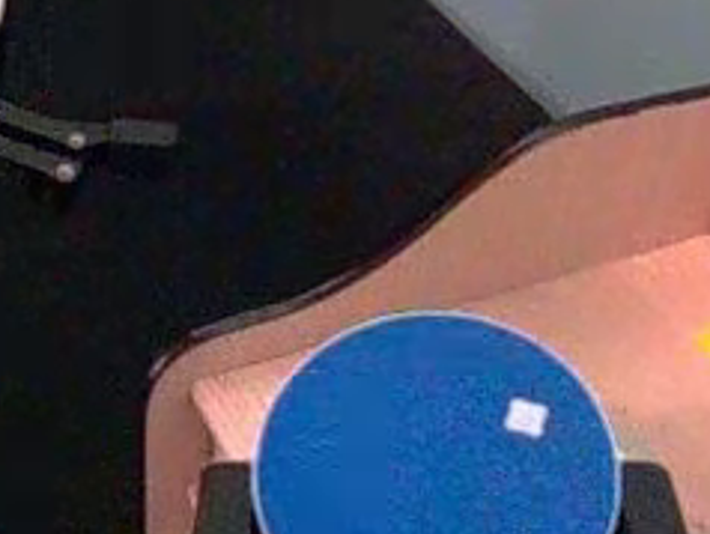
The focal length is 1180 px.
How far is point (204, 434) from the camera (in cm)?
29.9
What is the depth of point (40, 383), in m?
0.391
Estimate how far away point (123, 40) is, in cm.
57.9
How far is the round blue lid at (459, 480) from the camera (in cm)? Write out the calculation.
True size ≈ 4.6 cm
Edges: (255, 480), (619, 480)
Size in the image = 619 - 255 = 364 px
Depth = focal length · true size / size in the image = 1180 · 4.6 / 364 = 14.9 cm
